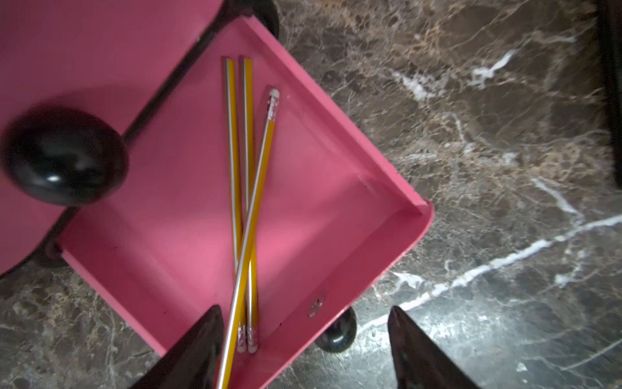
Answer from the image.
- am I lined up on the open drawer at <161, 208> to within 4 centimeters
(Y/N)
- N.
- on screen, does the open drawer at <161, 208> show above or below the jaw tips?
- Above.
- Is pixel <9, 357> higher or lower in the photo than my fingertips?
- Lower.
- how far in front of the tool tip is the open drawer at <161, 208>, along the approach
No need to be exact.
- 8 centimeters.
